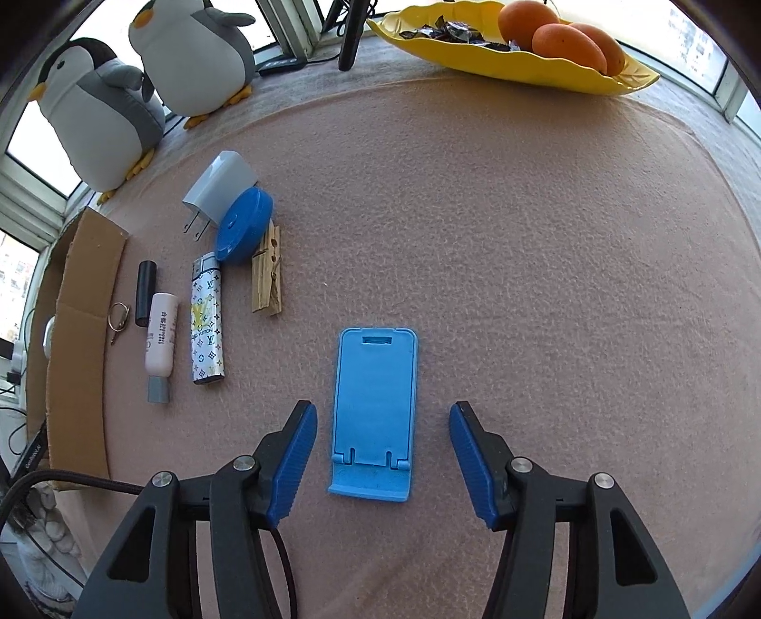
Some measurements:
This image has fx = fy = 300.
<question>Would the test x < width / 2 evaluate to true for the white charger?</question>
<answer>yes</answer>
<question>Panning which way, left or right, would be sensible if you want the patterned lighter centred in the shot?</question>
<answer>left</answer>
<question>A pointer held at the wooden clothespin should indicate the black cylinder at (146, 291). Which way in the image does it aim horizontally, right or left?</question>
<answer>left</answer>
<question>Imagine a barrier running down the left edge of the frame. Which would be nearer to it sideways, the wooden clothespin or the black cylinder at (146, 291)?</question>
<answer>the black cylinder</answer>
